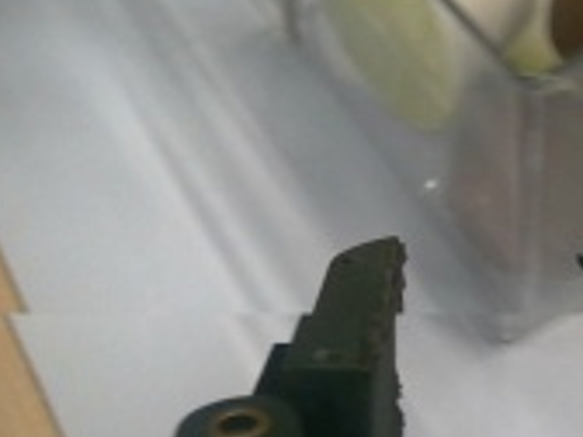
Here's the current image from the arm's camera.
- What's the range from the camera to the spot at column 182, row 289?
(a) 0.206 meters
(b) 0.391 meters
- (a) 0.206 meters
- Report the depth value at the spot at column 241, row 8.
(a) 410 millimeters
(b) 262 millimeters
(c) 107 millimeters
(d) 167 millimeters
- (b) 262 millimeters
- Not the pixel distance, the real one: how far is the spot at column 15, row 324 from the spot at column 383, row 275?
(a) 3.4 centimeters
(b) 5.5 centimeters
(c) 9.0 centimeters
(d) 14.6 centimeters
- (d) 14.6 centimeters
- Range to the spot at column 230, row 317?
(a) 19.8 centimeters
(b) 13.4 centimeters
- (a) 19.8 centimeters
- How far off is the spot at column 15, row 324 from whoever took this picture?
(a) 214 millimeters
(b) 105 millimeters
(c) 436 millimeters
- (a) 214 millimeters
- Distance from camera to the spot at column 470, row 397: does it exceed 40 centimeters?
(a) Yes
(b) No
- (b) No
